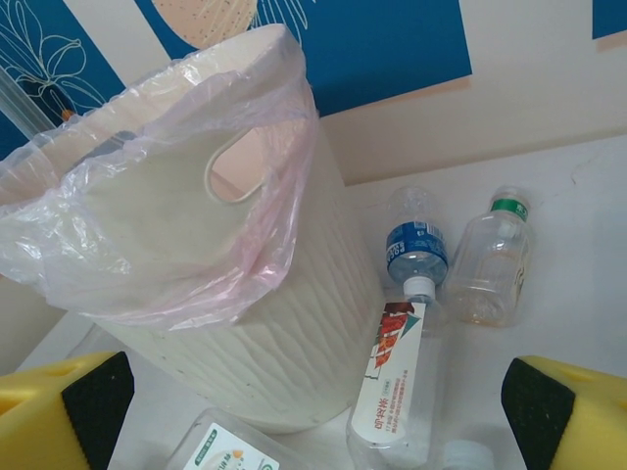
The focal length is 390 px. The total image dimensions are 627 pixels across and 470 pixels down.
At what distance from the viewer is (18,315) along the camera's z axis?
734 mm

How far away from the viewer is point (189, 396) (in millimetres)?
450

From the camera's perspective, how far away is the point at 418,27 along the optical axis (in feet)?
1.53

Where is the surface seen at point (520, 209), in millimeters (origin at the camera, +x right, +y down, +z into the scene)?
(219, -27, 400)

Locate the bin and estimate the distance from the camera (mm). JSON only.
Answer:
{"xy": [225, 333], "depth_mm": 252}

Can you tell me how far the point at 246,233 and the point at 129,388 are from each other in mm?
130

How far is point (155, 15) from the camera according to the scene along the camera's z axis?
55.7 cm

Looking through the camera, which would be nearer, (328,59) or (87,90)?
(328,59)

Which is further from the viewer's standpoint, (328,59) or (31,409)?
(328,59)

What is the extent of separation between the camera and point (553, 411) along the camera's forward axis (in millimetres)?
76

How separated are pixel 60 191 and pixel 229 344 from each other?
140mm

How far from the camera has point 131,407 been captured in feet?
1.56

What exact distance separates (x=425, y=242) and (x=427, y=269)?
0.03 meters

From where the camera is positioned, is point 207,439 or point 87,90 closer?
point 207,439

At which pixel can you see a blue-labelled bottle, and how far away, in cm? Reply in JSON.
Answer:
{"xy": [416, 246], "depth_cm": 39.6}

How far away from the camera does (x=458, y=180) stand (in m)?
0.54

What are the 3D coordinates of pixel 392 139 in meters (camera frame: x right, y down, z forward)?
(0.121, -0.144, 0.578)

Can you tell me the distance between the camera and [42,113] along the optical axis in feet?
2.56

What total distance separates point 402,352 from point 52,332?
0.70 m
